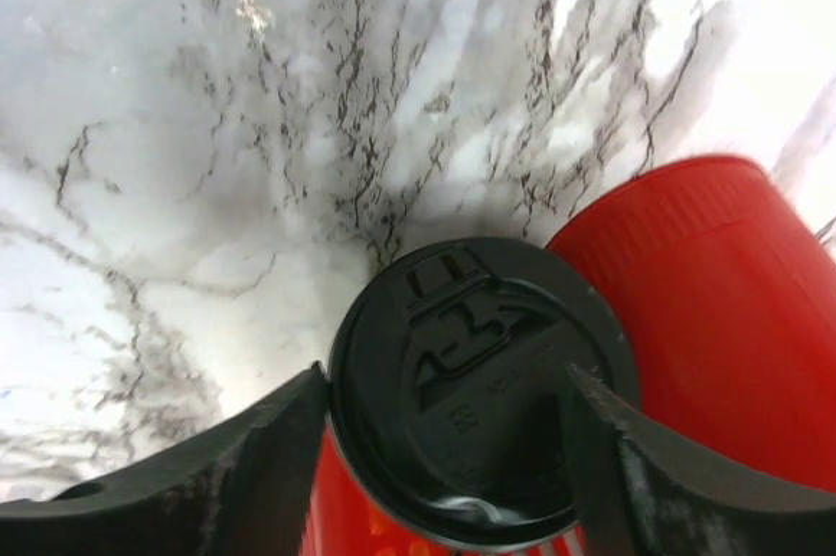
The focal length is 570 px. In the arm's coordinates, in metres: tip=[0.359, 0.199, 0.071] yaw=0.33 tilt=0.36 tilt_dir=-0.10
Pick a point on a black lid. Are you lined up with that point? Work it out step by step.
Black lid: pixel (453, 347)
Where the gripper would land: (441, 374)
Gap right in the picture ≈ 0.005 m
Gap up in the picture ≈ 0.002 m
Picture right, in the arm's axes = (cos(yaw), sin(yaw)) = (cos(0.33), sin(0.33)) = (0.946, 0.324)
Picture up, in the arm's axes = (-sin(yaw), cos(yaw)) = (-0.324, 0.946)
Move = gap right · picture right + gap up · picture up = 0.005 · (0.946, 0.324) + 0.002 · (-0.324, 0.946) = (0.004, 0.004) m
New position = tip + move = (0.359, 0.199) + (0.004, 0.004) = (0.363, 0.203) m
Length of the move = √(0.004² + 0.004²) = 0.006 m
Lined up (within 0.02 m)? 0.006 < 0.02, so yes
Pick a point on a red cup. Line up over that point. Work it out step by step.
Red cup: pixel (770, 362)
Where the gripper would land: (441, 374)
Gap right in the picture ≈ 0.088 m
Gap up in the picture ≈ -0.008 m (as if seen from straight overhead; perspective puts the point's pixel above the landing spot)
Picture right, in the arm's axes = (cos(yaw), sin(yaw)) = (cos(0.33), sin(0.33)) = (0.946, 0.324)
Picture up, in the arm's axes = (-sin(yaw), cos(yaw)) = (-0.324, 0.946)
Move = gap right · picture right + gap up · picture up = 0.088 · (0.946, 0.324) + (-0.008) · (-0.324, 0.946) = (0.086, 0.021) m
New position = tip + move = (0.359, 0.199) + (0.086, 0.021) = (0.445, 0.220) m
Length of the move = √(0.086² + 0.021²) = 0.089 m
Lined up before the move (within 0.02 m)? 0.089 ≥ 0.02, so no
